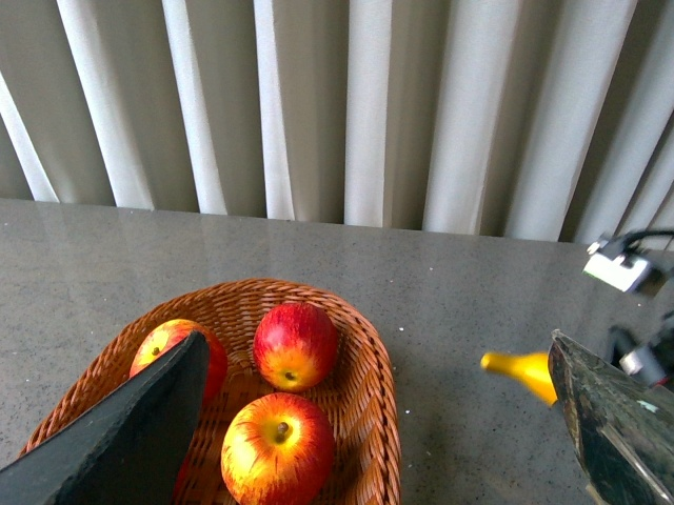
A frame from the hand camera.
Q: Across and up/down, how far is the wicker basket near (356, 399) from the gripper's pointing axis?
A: 0.008 metres right, then 0.197 metres down.
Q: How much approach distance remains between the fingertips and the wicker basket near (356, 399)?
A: 0.157 metres.
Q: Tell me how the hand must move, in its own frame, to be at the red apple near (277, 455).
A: 0.043 metres left, then 0.155 metres down, then 0.078 metres forward.
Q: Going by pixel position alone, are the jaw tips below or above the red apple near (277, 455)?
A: Above.
